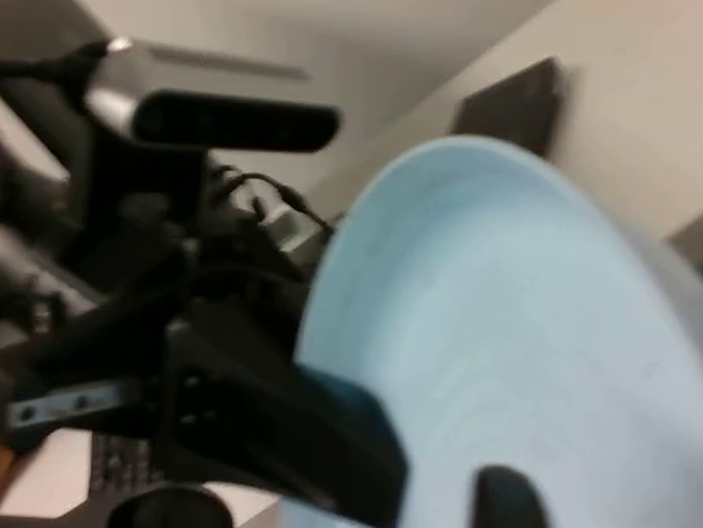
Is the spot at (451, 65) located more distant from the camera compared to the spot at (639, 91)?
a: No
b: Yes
b
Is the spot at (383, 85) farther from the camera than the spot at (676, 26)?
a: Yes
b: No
a
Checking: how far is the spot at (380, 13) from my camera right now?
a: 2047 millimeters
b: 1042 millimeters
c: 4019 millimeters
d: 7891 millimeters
b
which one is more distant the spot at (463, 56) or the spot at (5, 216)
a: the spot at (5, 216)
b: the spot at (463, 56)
b
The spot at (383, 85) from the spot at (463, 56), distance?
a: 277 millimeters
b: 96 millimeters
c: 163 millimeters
b
